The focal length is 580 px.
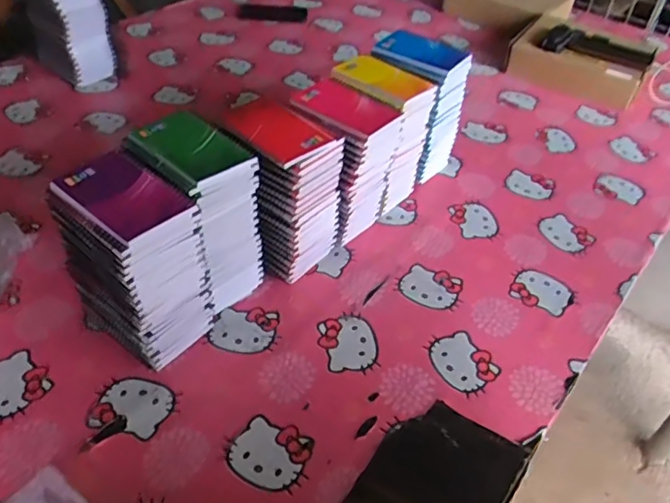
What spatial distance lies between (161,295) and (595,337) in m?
0.55

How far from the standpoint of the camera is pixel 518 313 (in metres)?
0.78

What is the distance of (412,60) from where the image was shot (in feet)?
2.82

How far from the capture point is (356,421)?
2.092 ft

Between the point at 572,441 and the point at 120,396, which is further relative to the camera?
the point at 572,441

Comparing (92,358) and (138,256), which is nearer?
(138,256)

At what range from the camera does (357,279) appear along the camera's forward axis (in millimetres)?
806

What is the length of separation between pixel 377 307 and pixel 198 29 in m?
1.06

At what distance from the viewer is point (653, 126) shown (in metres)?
1.27

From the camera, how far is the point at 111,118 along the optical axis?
1.07m

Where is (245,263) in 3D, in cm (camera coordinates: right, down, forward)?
(-11.4, 1.5, 73.5)

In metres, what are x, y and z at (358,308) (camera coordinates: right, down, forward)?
(0.031, 0.076, 0.769)

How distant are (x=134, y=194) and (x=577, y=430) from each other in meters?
1.57

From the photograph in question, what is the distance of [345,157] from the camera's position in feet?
2.39

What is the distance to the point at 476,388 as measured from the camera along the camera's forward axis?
0.69m

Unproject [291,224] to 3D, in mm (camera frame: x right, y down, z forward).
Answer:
(-54, -33, 719)

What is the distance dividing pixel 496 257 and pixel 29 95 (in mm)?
936

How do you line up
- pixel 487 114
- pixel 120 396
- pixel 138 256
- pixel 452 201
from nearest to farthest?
pixel 138 256 < pixel 120 396 < pixel 452 201 < pixel 487 114

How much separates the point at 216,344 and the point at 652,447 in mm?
1510

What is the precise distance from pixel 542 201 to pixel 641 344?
139.5 cm

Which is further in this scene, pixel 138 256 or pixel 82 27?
pixel 82 27

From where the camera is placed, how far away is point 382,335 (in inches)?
28.90

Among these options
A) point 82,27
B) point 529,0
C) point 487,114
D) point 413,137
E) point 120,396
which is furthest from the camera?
point 529,0
